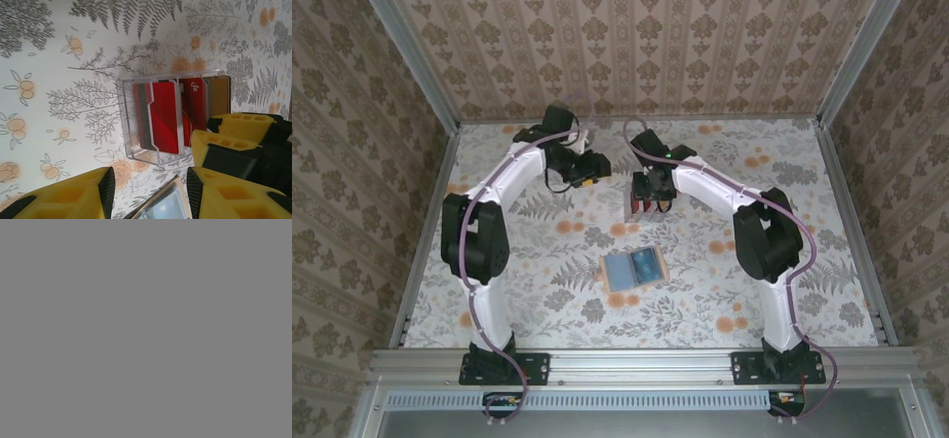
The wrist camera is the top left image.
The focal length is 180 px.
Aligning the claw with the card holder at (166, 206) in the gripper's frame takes 3 centimetres right and 19 centimetres down.
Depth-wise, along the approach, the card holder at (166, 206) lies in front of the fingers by 12 centimetres.
